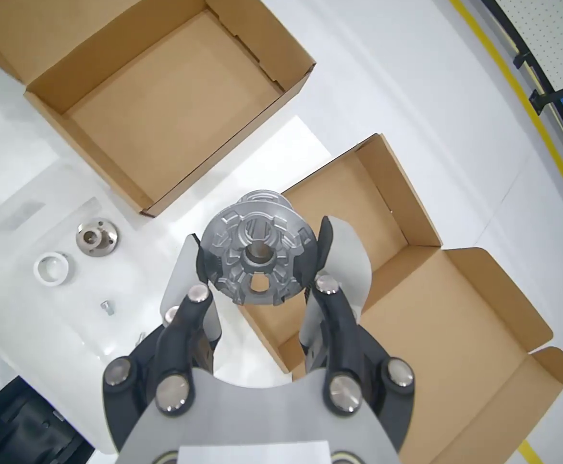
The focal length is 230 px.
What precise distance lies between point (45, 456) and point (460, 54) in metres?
2.16

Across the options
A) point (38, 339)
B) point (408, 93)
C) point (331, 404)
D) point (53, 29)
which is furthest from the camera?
point (408, 93)

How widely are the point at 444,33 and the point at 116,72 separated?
1.74 m

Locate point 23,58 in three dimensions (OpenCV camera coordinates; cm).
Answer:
(-33.4, -22.4, 24.3)

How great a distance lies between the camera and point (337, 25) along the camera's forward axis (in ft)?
3.51

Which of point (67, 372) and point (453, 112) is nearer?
point (67, 372)

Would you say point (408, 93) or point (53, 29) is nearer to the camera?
point (53, 29)

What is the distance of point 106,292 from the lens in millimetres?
321

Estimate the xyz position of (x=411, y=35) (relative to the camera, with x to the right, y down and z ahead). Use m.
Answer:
(0.706, -1.055, 1.178)

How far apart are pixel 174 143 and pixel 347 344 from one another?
1.209 feet

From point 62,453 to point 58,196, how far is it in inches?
14.69

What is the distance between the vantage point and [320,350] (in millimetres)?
78

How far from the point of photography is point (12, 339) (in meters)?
0.29

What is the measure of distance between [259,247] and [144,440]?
0.262 ft

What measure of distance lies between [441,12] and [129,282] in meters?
1.99

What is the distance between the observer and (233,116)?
363mm

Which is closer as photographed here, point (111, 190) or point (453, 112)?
point (111, 190)

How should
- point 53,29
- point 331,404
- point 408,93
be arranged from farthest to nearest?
1. point 408,93
2. point 53,29
3. point 331,404

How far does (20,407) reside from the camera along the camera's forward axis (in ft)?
0.93

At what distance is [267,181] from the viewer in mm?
378

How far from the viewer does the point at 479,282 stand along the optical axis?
0.36 m

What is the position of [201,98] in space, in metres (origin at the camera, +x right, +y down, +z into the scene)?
(-0.129, -0.211, 0.350)

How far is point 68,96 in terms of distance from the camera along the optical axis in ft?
0.95
